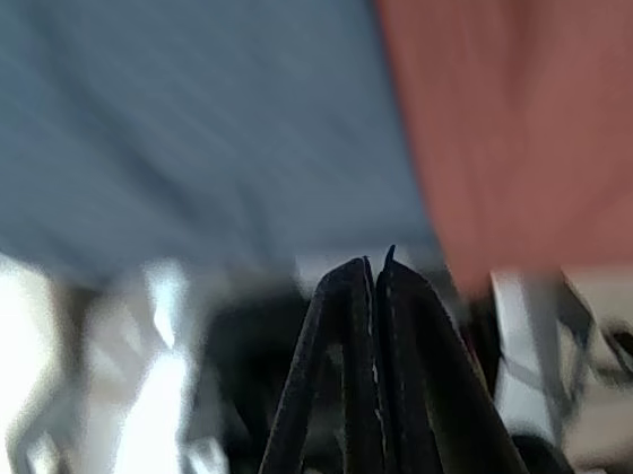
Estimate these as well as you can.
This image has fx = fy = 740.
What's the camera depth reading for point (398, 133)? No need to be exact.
231 mm

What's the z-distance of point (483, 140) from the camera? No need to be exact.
237 mm

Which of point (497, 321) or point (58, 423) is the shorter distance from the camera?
point (58, 423)

